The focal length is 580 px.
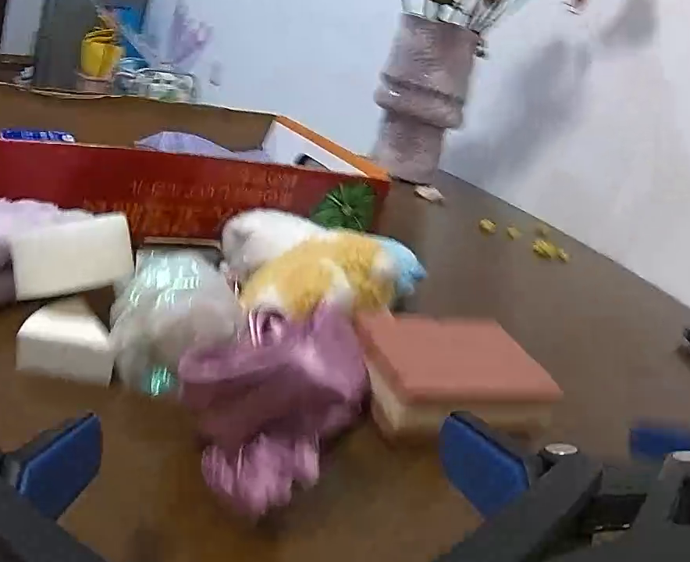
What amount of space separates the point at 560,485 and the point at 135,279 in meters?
0.207

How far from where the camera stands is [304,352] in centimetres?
17.4

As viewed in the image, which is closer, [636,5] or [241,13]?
[636,5]

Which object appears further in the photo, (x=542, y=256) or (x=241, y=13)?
(x=241, y=13)

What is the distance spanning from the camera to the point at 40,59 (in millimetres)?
2708

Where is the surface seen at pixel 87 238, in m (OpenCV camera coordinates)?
(-0.118, -0.020, 0.251)

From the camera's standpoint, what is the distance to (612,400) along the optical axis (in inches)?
14.71

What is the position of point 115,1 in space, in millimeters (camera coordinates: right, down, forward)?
(-1191, -1507, 2697)

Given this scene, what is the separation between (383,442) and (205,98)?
2028 millimetres

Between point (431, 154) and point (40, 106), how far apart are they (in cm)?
54.7

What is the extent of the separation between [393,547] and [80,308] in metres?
0.173

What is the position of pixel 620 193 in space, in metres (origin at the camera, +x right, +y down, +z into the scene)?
(0.410, -0.126, 0.791)

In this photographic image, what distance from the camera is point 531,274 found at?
1.933ft

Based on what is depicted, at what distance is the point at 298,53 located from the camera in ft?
5.101

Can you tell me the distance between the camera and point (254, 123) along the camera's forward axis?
616 millimetres

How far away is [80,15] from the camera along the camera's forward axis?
103.72 inches

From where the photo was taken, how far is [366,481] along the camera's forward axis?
0.237 meters

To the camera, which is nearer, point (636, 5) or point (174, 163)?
point (174, 163)

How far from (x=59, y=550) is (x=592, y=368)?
419mm

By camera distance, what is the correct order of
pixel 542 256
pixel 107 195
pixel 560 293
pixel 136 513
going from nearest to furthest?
pixel 136 513, pixel 107 195, pixel 560 293, pixel 542 256

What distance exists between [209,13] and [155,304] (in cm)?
218.6

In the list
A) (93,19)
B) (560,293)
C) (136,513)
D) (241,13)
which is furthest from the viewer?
(93,19)

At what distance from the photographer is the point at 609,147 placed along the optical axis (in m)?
0.799
